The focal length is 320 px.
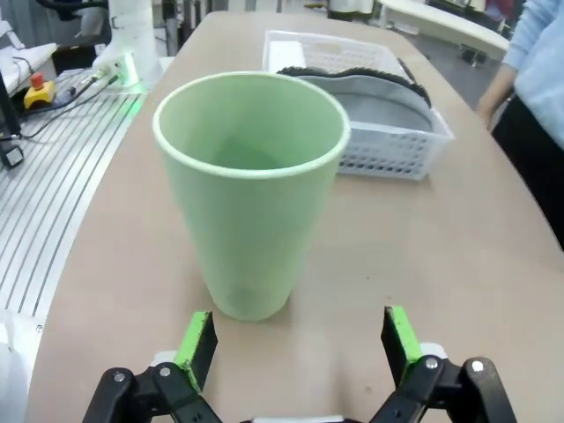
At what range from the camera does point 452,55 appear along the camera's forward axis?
130.97 inches

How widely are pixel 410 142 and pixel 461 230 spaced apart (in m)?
0.114

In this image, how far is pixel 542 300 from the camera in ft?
0.864

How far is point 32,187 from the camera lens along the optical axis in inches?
18.99

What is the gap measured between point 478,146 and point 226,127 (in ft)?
1.465

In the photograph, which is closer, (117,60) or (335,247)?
(335,247)

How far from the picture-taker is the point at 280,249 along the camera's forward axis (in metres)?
0.154

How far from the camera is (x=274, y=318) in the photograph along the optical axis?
240mm

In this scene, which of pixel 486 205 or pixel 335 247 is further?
pixel 486 205

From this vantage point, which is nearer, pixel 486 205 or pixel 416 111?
pixel 416 111

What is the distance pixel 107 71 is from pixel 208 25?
0.286 m

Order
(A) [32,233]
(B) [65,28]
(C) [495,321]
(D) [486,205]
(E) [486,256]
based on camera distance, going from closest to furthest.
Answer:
(C) [495,321] → (E) [486,256] → (D) [486,205] → (A) [32,233] → (B) [65,28]

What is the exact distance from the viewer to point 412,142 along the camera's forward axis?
1.034 ft

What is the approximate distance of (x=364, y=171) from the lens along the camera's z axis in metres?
0.353

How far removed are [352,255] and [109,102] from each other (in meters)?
0.710

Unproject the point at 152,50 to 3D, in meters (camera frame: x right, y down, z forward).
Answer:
(-0.334, -0.434, 0.693)

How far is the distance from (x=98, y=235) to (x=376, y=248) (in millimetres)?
266

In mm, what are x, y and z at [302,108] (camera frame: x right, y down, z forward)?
(11, -60, 166)

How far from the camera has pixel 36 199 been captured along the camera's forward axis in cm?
46.6

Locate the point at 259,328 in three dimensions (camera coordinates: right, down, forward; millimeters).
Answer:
(-17, 82, 233)

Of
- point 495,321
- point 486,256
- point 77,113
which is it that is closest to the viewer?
point 495,321

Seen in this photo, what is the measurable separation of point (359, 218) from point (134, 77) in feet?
2.277

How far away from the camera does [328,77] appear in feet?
0.996
